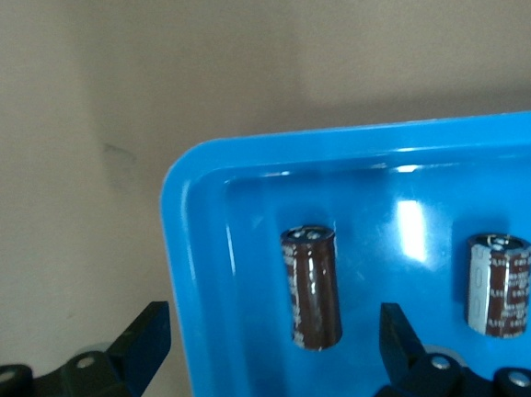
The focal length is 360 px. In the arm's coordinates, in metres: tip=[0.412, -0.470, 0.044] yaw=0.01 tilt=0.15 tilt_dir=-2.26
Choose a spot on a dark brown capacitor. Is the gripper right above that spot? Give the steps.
Dark brown capacitor: at (312, 286)
Spot straight below the gripper: (288, 275)
Error right in the image ≈ 0.016 m
Error up in the image ≈ 0.008 m, ignoring height (the point only appears below the landing spot because of the viewpoint)
Image right, in the arm's axes = (cos(yaw), sin(yaw)) = (cos(0.01), sin(0.01)) = (1.000, 0.010)
Image up, in the arm's axes = (-sin(yaw), cos(yaw)) = (-0.010, 1.000)
Move = error right × image right + error up × image up = 0.016 × (1.000, 0.010) + 0.008 × (-0.010, 1.000) = (0.016, 0.008) m
Target = tip + move = (0.412, -0.470) + (0.016, 0.008) = (0.428, -0.462) m
Length of the move = √(0.016² + 0.008²) = 0.018 m
Lined up (within 0.02 m)? 0.018 < 0.02, so yes
